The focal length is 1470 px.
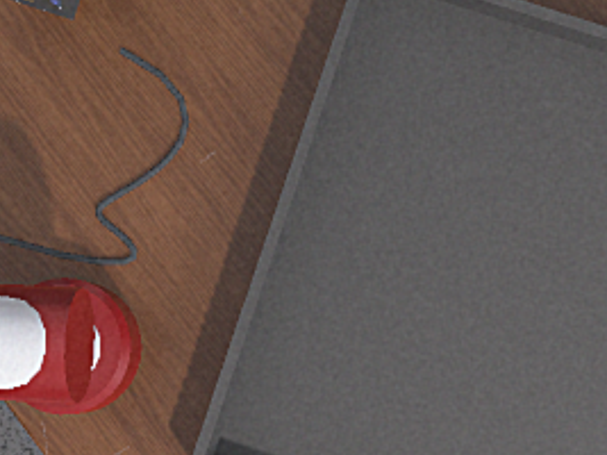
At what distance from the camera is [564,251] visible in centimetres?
79.8

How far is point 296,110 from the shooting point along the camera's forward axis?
82.6 cm

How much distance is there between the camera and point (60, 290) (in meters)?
0.707

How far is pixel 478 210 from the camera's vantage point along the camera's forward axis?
80.6 centimetres

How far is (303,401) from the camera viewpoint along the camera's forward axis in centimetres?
80.6

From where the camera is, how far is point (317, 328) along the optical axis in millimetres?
809
